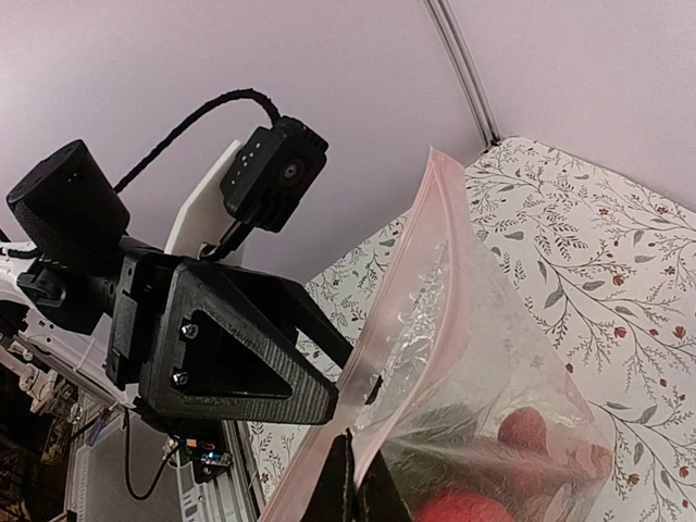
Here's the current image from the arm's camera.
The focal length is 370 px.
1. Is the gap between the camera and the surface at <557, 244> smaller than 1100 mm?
Yes
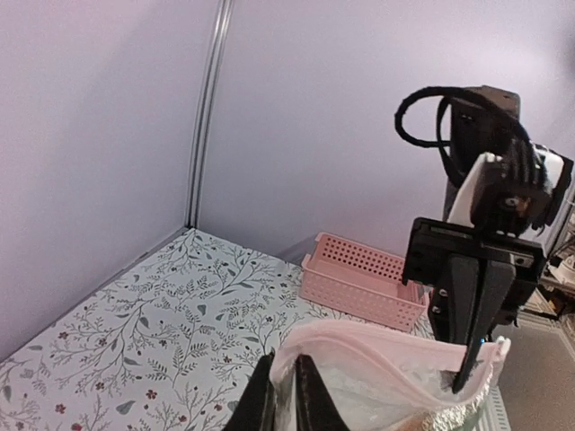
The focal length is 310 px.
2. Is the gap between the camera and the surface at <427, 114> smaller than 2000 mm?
Yes
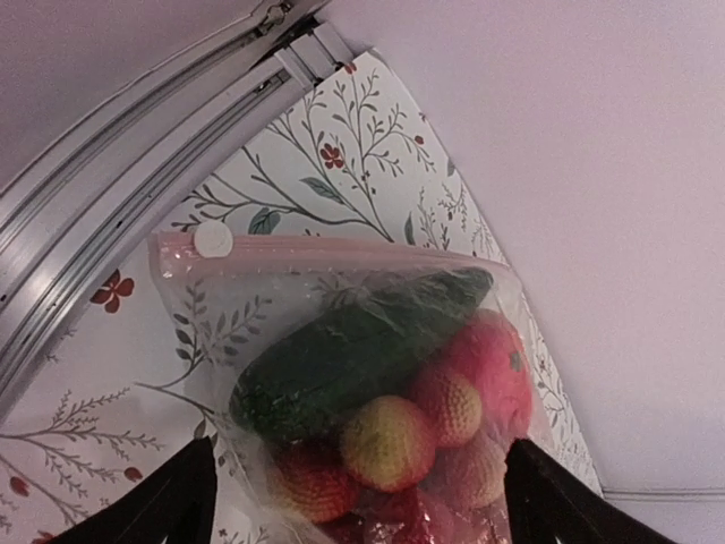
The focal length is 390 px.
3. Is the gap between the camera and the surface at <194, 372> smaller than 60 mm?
No
